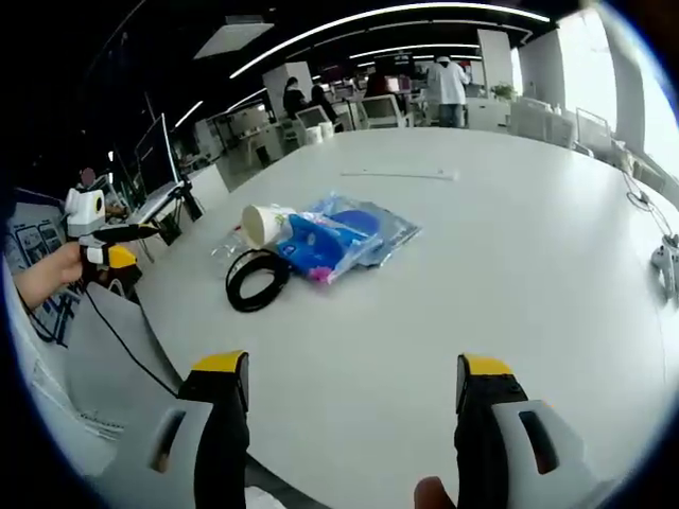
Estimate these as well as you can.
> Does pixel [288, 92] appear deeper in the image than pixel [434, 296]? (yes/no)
yes
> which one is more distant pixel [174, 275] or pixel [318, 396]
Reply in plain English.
Pixel [174, 275] sits farther back.
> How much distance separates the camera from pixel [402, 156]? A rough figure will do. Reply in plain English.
The depth is 599 millimeters.
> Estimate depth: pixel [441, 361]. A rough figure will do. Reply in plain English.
It's roughly 185 millimeters from the lens.
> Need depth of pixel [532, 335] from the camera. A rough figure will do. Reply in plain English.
Estimated at 169 millimeters.
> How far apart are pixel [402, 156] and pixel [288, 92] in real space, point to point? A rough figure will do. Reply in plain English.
~3122 millimeters
